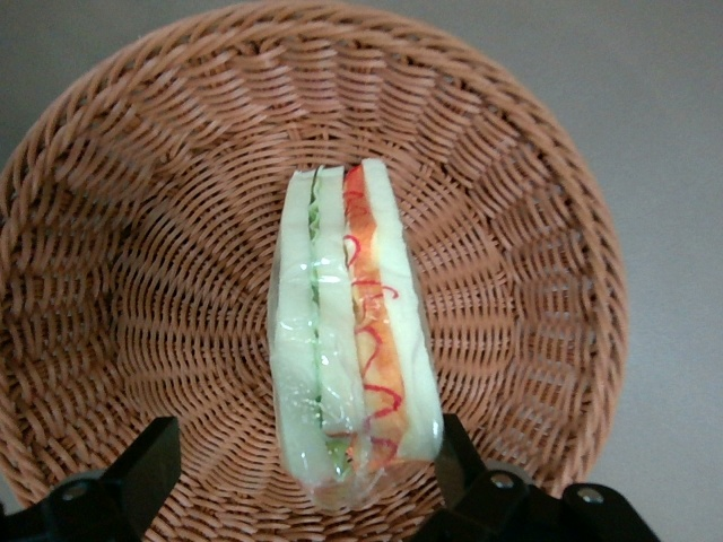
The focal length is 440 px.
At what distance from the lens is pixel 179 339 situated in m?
0.227

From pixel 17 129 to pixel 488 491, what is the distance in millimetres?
281

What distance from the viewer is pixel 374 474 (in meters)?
0.142

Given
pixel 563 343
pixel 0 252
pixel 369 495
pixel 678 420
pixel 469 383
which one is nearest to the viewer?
pixel 369 495

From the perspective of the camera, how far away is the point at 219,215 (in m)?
0.225

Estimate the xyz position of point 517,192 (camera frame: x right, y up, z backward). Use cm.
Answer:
(7.3, 4.0, -20.9)

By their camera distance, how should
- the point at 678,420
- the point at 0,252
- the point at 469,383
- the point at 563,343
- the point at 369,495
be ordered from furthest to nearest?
the point at 678,420 → the point at 469,383 → the point at 563,343 → the point at 0,252 → the point at 369,495

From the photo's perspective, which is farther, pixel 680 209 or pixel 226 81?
pixel 680 209

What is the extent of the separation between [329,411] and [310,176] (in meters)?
0.111

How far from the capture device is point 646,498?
266 millimetres

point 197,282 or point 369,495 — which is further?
point 197,282

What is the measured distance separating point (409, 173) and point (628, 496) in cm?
23.6

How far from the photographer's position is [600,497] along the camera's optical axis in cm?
9.6

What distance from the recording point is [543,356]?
0.225 meters

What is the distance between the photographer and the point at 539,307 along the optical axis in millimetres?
224

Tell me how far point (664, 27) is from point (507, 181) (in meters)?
0.132

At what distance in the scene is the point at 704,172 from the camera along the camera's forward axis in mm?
245

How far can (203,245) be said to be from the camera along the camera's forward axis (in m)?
0.224

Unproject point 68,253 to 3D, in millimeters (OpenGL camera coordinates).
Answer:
(-140, 11, -206)

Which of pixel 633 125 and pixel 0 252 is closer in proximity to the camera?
pixel 0 252

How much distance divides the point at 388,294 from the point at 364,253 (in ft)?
0.064

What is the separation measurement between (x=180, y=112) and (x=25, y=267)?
96 mm

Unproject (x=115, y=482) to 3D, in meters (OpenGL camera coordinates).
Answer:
(-0.060, -0.050, -0.105)
